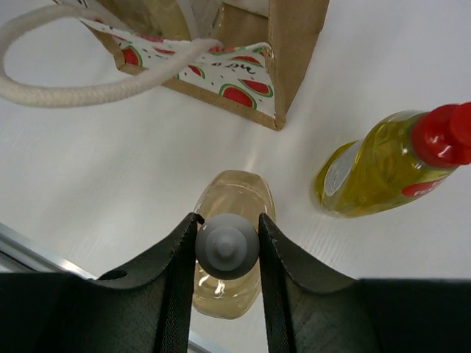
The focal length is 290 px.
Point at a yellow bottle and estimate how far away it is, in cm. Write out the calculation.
Position in the image: (381, 172)
Edges: (379, 123), (416, 198)
Apparent span = √((416 − 379)² + (198 − 123)²) = 84 px
Actual span ≈ 5.0 cm
Depth = focal length × actual span / apparent span = 290 × 5.0 / 84 = 17.3 cm
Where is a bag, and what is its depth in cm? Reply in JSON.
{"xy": [252, 77], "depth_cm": 24.2}
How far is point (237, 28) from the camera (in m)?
0.353
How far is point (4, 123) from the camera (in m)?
0.364
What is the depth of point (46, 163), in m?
0.353
